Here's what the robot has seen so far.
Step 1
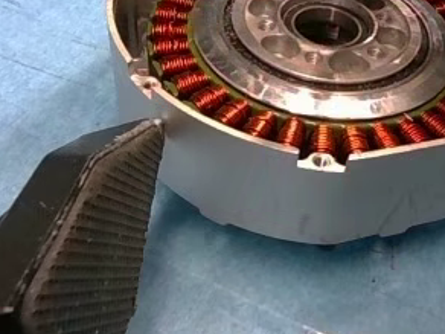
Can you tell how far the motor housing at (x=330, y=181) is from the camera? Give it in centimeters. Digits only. 9.4
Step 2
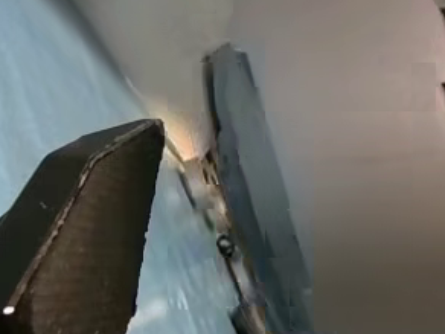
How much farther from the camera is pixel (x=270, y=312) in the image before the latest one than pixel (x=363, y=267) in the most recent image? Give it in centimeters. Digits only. 2.6
